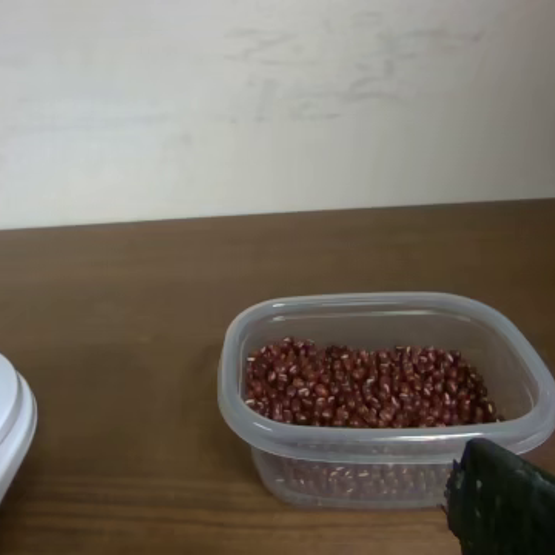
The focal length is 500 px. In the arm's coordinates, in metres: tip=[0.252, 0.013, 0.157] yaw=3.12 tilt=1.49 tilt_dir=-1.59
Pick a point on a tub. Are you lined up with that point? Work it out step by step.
Tub: pixel (386, 392)
Going straight down, the gripper lands: below the picture
Error right in the picture: about 0.079 m
Error up in the picture: about 0.143 m
Picture right, in the arm's axes = (cos(yaw), sin(yaw)) = (cos(3.12), sin(3.12)) = (-1.000, 0.022)
Picture up, in the arm's axes = (-sin(yaw), cos(yaw)) = (-0.022, -1.000)
Move = error right * picture right + error up * picture up = 0.079 * (-1.000, 0.022) + 0.143 * (-0.022, -1.000) = (-0.082, -0.141) m
Goal = tip + move = (0.252, 0.013) + (-0.082, -0.141) = (0.170, -0.128) m
Distance to move = sqrt((-0.082)^2 + (-0.141)^2) = 0.163 m
Lined up (within 0.02 m)? 0.163 >= 0.02, so no
